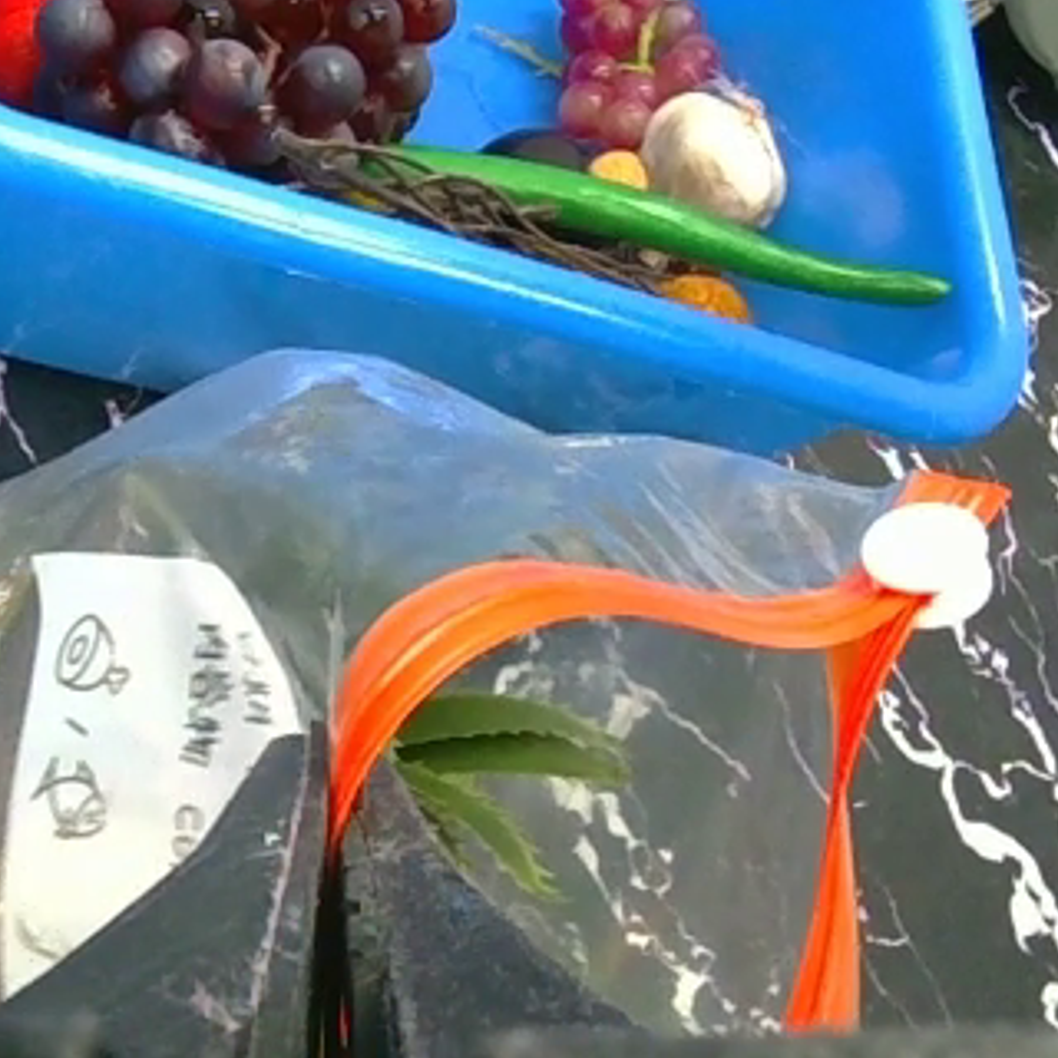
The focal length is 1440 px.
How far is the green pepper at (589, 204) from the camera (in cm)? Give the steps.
Real size ≈ 15.4 cm
Opposite edges: (395, 148), (928, 304)
Apparent size = √((928 − 395)² + (304 − 148)²) = 555 px
Distance from the camera = focal length × real size ÷ apparent size = 1440 × 15.4 ÷ 555 = 40.0 cm
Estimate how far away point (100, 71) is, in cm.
36.0
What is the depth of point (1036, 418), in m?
0.57
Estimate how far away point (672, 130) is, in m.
0.45
